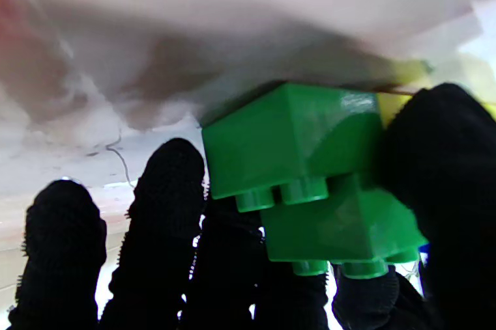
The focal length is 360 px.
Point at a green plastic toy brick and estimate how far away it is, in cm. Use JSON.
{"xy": [289, 148], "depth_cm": 7.2}
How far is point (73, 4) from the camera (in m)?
0.041
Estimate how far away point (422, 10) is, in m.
0.056
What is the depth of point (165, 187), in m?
0.085
